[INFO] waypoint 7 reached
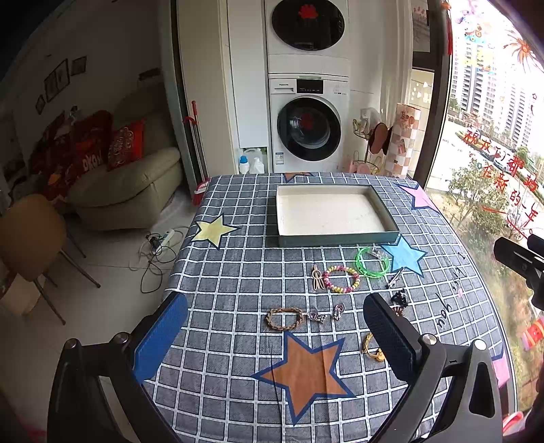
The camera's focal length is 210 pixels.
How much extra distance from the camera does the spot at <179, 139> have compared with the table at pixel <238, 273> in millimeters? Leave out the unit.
817

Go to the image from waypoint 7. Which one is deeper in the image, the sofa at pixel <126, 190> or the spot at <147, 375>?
sofa at pixel <126, 190>

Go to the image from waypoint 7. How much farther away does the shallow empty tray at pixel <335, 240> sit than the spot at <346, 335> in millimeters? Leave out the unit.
137

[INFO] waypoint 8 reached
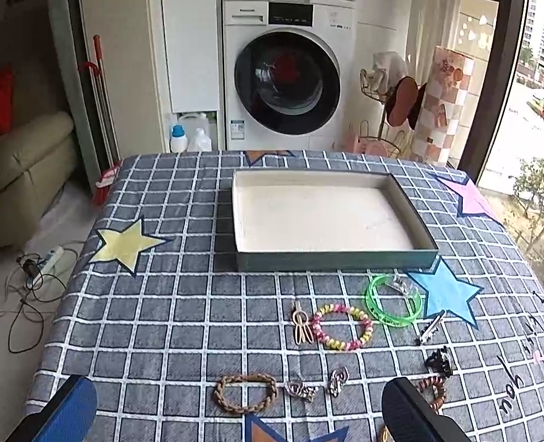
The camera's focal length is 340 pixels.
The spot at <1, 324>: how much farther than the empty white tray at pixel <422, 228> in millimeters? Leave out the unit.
407

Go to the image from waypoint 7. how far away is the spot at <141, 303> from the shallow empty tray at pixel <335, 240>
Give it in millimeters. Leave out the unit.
1055

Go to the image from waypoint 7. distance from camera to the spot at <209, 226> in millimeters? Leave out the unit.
522

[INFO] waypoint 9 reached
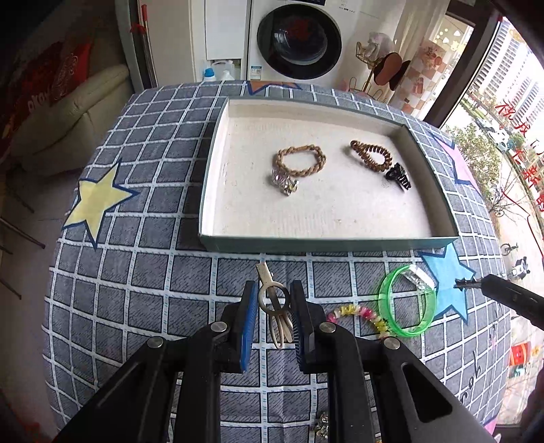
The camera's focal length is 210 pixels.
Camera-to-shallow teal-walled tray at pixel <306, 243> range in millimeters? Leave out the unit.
211

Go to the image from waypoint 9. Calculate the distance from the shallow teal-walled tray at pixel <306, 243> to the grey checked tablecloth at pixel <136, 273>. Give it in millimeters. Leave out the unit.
191

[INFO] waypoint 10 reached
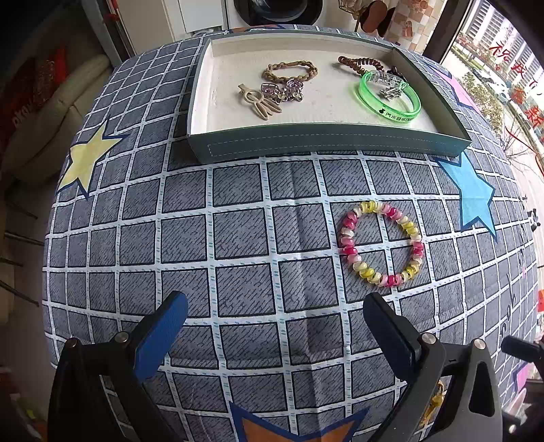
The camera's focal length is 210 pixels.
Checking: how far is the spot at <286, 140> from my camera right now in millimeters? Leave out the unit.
143

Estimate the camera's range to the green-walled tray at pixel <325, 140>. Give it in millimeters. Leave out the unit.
149

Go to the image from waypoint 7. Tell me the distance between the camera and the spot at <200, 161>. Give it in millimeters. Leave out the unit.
1304

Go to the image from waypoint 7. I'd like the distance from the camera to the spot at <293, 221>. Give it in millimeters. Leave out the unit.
516

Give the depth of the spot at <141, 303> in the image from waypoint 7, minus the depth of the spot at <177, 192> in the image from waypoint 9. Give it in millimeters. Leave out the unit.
686

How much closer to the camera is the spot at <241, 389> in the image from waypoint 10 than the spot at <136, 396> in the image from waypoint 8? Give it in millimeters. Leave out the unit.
179

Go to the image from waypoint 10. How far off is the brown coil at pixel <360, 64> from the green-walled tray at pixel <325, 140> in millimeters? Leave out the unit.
179

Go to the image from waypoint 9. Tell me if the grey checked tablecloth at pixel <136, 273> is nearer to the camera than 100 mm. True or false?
false

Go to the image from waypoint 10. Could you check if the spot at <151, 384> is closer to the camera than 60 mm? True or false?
false

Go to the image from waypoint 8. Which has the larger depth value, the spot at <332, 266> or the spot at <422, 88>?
spot at <422, 88>

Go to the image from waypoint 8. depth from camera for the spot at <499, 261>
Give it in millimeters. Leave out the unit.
495

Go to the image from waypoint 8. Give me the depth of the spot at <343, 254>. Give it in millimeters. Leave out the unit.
429

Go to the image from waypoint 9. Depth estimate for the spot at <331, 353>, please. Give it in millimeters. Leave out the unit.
67

